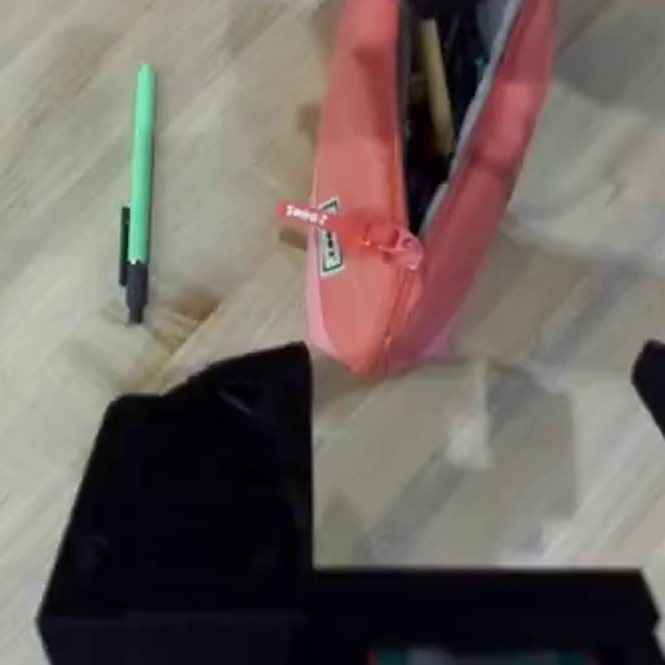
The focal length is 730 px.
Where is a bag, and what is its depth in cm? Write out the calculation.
Pixel: (423, 131)
Endpoints: (319, 134), (511, 192)
Size in the image = sqrt((511 - 319)**2 + (192 - 134)**2) = 201 px
Real size ~ 10.3 cm
Distance from the camera = focal length * real size / size in the image = 730 * 10.3 / 201 = 37.4 cm
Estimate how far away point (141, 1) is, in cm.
41.9
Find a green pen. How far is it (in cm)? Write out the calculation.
Pixel: (135, 275)
Endpoints: (131, 323), (142, 65)
Size in the image = sqrt((142 - 131)**2 + (323 - 65)**2) = 258 px
Real size ~ 14.5 cm
Distance from the camera = focal length * real size / size in the image = 730 * 14.5 / 258 = 41.0 cm
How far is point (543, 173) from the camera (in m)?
0.410
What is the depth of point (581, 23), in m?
0.425
